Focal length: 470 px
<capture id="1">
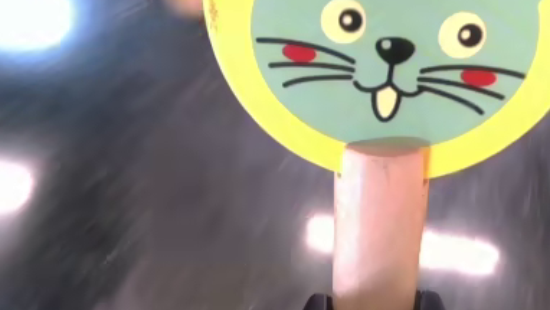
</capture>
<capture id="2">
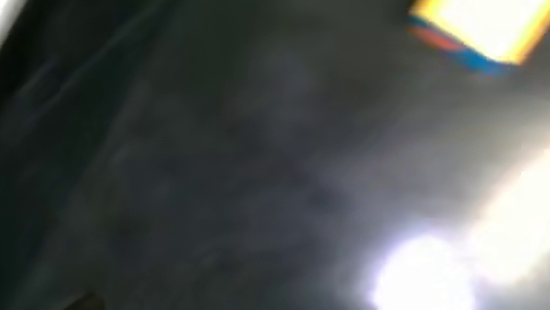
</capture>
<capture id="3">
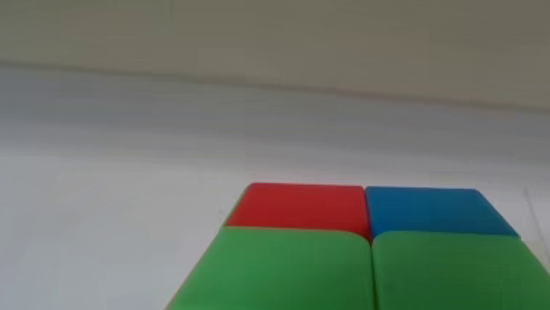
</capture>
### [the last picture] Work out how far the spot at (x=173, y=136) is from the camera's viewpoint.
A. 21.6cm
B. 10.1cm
A. 21.6cm

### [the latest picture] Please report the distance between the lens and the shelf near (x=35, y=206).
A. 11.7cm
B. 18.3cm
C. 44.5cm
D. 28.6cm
B. 18.3cm

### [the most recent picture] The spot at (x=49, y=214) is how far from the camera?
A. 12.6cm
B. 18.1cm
B. 18.1cm

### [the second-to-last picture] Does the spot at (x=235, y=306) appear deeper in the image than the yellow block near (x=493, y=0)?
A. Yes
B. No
A. Yes

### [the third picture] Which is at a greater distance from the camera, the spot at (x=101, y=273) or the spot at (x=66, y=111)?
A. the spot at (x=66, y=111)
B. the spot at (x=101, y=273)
A. the spot at (x=66, y=111)

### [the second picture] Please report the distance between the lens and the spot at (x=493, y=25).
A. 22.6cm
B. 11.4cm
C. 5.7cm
A. 22.6cm

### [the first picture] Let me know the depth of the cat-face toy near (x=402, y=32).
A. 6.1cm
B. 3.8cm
A. 6.1cm

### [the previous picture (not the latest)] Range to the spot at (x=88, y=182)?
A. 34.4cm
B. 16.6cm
A. 34.4cm

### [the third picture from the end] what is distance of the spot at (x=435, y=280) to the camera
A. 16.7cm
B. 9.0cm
A. 16.7cm

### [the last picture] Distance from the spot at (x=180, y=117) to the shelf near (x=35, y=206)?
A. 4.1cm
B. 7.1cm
B. 7.1cm

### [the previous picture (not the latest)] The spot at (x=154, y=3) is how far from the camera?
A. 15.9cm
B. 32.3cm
B. 32.3cm

